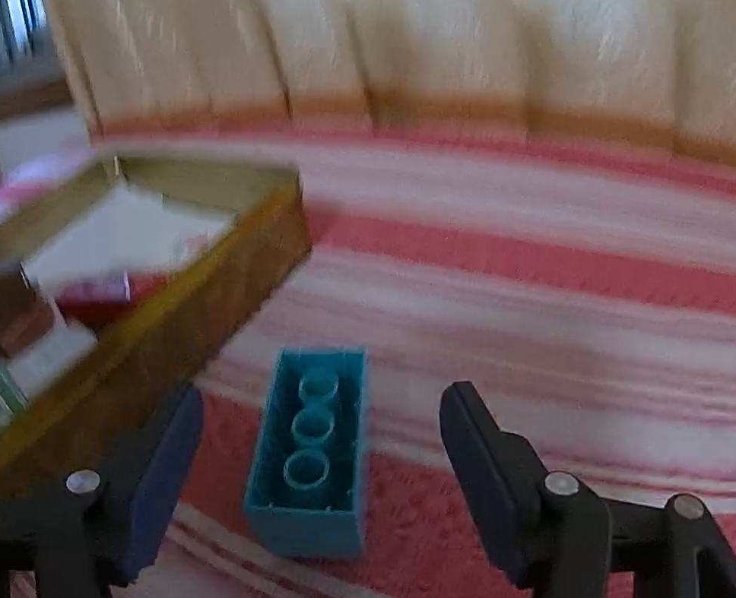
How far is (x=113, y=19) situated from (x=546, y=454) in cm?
59.2

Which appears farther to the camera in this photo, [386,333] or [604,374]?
[386,333]

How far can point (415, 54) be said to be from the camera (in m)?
0.400

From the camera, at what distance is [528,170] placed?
35.7 cm

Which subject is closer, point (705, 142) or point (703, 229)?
point (703, 229)

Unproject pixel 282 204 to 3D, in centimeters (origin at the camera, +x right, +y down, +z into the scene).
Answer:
(-4.5, -5.1, 24.3)

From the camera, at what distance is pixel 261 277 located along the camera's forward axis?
243 mm

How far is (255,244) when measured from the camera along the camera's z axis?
231 mm

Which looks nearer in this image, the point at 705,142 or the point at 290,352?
the point at 290,352

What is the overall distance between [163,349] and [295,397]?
73 millimetres

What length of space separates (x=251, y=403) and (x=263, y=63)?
1.258 ft

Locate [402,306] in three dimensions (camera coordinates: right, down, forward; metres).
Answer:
(0.018, 0.004, 0.241)

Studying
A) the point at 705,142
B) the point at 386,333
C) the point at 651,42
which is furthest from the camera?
the point at 705,142

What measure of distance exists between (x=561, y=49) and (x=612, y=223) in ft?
0.613

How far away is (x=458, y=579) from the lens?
0.132 meters

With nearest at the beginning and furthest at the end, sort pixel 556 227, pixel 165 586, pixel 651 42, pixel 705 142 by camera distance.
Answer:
1. pixel 165 586
2. pixel 556 227
3. pixel 651 42
4. pixel 705 142

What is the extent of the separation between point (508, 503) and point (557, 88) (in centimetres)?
41.7

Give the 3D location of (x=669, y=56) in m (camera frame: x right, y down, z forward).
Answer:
(0.280, -0.209, 0.314)

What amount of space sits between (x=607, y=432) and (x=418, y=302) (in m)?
0.117

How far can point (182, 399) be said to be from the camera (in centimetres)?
9.8

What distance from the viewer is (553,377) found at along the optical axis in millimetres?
196

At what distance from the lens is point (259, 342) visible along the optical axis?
22.7 centimetres

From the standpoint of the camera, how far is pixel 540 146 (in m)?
0.397
